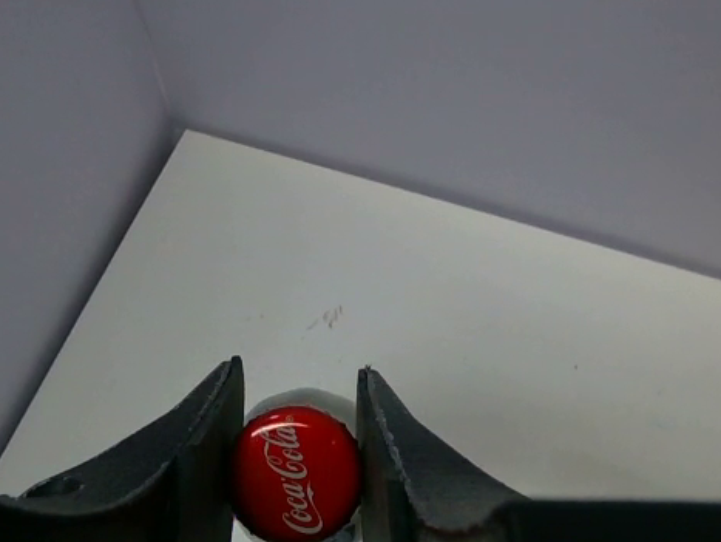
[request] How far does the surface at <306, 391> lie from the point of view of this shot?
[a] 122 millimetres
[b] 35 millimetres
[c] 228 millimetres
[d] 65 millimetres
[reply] a
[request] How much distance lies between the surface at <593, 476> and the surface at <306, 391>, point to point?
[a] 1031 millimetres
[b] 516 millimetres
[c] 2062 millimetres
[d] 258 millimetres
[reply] b
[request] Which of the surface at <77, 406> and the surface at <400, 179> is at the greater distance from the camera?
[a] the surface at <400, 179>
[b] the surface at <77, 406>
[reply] a
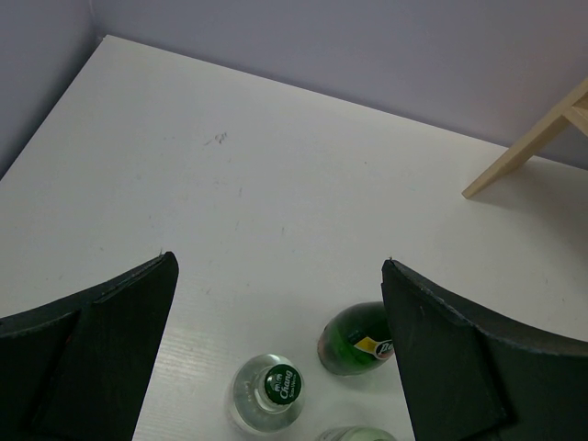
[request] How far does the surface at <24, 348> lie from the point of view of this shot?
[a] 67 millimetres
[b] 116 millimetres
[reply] a
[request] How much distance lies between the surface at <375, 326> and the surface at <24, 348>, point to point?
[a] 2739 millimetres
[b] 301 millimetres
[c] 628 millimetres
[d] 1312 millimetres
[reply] b
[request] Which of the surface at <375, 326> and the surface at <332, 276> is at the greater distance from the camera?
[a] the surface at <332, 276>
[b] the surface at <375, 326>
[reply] a
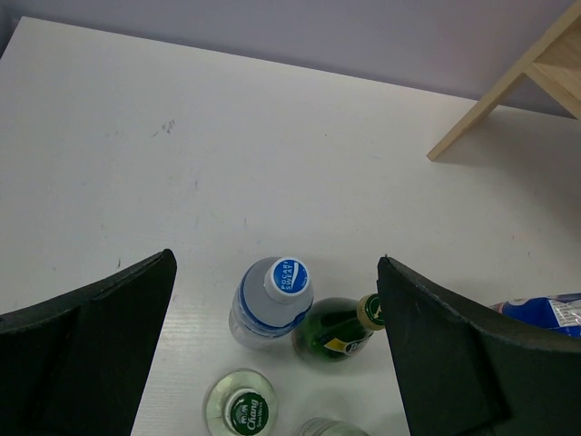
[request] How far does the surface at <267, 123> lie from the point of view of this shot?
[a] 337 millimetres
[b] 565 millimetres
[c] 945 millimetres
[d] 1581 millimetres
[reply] b
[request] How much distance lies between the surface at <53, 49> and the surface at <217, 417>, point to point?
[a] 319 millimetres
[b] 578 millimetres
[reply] b
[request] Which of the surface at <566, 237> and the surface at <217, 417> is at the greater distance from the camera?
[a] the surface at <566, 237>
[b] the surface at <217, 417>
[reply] a
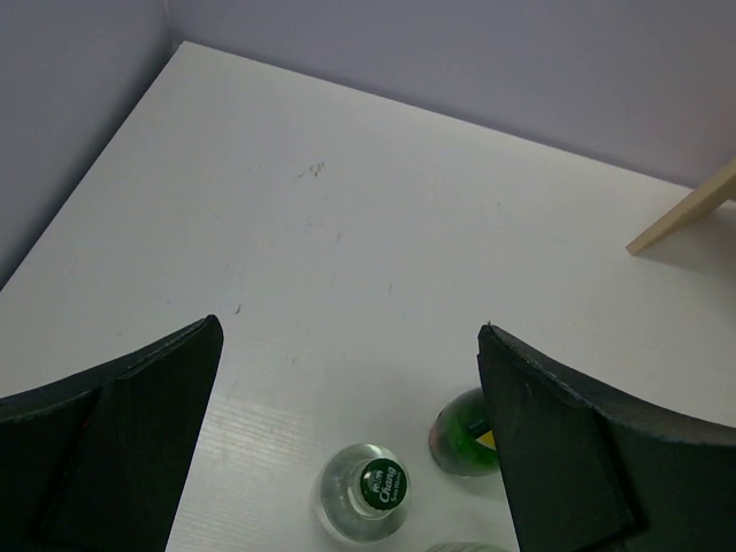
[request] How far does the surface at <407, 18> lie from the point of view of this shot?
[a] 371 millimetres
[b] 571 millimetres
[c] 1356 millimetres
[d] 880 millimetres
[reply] b
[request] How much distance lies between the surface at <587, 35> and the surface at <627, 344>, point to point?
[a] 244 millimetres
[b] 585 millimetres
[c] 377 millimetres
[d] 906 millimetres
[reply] c
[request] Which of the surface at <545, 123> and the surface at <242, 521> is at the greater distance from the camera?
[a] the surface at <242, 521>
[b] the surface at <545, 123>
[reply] b
